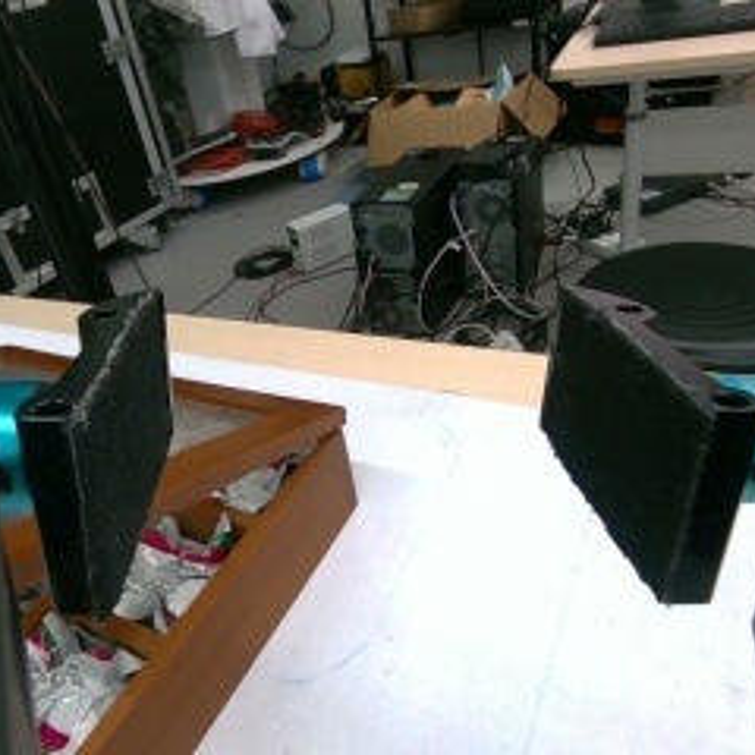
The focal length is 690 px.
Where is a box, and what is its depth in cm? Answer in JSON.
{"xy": [432, 114], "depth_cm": 244.2}
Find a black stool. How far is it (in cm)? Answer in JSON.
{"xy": [753, 309], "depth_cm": 81.0}
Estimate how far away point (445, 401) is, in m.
0.41
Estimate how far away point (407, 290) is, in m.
1.70
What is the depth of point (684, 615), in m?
0.27
